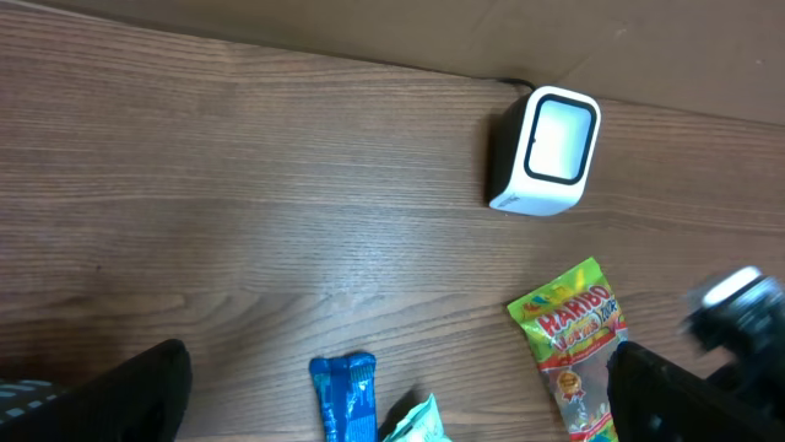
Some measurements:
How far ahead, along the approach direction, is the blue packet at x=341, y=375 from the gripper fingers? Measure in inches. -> Close to 7.7in.
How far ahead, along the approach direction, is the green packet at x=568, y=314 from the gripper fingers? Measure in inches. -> Close to 11.7in.
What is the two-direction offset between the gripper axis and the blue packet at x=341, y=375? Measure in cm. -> You'd move 4.9cm left and 21.6cm down.
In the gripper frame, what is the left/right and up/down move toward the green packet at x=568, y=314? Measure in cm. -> Go 20.2cm right and 22.9cm down.
